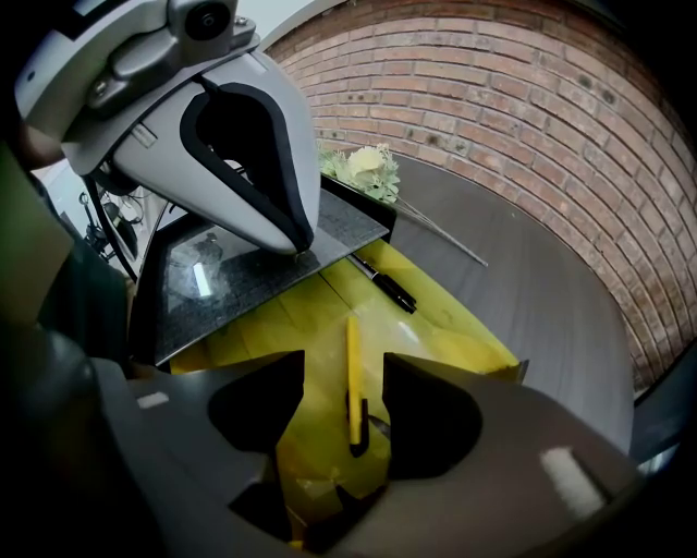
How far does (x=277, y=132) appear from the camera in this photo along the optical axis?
0.063 metres

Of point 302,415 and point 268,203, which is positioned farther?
point 302,415

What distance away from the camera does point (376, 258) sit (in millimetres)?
160

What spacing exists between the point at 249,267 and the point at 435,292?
0.142 meters

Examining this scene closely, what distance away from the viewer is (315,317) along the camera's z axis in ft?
0.483

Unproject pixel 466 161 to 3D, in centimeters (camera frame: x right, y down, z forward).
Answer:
(38.9, -36.5, 40.1)

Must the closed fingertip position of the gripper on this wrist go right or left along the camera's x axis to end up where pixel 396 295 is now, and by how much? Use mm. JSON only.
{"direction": "right", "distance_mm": 54}

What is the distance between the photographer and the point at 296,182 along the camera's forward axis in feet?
0.251

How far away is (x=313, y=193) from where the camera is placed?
84 mm

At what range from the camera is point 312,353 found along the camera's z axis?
129 mm

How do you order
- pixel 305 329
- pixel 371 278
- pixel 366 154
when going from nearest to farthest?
pixel 305 329 → pixel 371 278 → pixel 366 154

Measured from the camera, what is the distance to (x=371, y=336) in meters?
0.138

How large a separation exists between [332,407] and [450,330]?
0.114 metres

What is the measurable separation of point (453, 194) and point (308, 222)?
16.40 inches

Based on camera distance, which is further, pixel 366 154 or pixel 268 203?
pixel 366 154

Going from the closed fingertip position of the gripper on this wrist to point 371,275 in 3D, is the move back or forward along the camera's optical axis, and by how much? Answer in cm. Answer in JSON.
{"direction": "forward", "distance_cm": 5.8}

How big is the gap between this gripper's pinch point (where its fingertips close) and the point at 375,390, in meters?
0.047

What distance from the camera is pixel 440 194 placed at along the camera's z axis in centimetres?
33.3

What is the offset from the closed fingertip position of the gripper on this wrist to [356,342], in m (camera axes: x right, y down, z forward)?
(0.015, 0.001, 0.017)

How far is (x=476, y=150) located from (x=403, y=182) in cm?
30.6

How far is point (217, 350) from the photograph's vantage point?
122 mm

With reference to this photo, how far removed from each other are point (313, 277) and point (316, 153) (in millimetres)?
120

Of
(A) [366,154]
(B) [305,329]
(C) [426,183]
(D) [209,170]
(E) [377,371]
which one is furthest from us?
(C) [426,183]

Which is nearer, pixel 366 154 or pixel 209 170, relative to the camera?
pixel 209 170

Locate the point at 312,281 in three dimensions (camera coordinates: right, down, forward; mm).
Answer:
(-36, 8, 171)

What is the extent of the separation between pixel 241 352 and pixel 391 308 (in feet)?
0.471

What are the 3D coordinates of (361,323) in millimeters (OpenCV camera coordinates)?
(13, 44, 145)
